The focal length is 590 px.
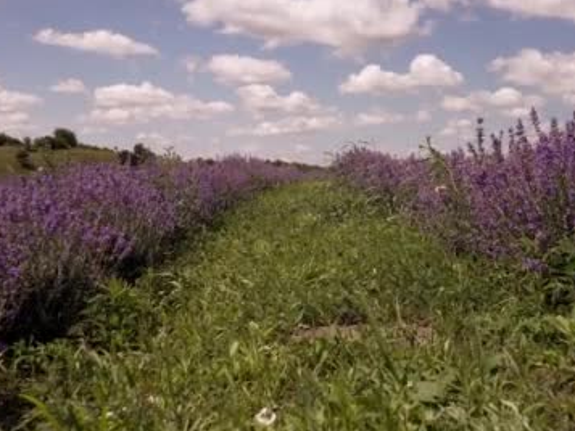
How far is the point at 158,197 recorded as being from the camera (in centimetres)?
612

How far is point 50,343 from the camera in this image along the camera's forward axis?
304cm

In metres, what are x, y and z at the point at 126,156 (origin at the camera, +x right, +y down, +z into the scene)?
(-2.25, -0.82, 8.38)

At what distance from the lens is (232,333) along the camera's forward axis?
294 cm

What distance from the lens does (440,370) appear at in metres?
2.27

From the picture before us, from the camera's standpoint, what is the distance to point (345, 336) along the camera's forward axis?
8.95 ft

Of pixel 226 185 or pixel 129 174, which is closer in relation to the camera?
pixel 129 174

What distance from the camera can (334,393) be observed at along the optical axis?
2.03 metres

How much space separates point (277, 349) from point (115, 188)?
3.26 m

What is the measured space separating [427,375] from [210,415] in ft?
2.66

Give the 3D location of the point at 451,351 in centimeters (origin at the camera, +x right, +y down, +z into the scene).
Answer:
(65, 54, 231)

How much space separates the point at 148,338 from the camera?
304 centimetres

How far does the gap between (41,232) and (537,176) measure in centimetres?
284

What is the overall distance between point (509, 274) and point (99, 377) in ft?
6.86

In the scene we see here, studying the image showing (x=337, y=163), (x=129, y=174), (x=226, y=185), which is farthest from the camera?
(x=337, y=163)

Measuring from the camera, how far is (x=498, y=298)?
3.00 metres

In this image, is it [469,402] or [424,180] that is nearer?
[469,402]

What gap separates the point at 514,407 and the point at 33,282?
2529 mm

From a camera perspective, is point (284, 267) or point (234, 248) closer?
point (284, 267)

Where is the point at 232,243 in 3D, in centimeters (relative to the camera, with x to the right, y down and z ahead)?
(-53, 27, 573)

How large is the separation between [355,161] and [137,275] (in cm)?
761

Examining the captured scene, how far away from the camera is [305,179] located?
68.8 feet

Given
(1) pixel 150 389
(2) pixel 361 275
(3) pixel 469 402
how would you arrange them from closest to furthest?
(3) pixel 469 402, (1) pixel 150 389, (2) pixel 361 275
